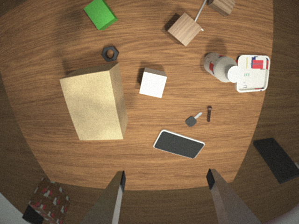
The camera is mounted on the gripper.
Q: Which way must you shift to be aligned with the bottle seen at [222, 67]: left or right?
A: right
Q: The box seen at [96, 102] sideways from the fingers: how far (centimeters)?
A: left: 12.1 cm
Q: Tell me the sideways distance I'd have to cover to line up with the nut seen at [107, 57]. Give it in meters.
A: left: 0.113 m
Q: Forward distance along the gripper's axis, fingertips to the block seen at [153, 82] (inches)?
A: approximately 8.6 in
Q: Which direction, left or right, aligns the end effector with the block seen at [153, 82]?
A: left
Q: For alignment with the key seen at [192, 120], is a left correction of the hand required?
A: nope
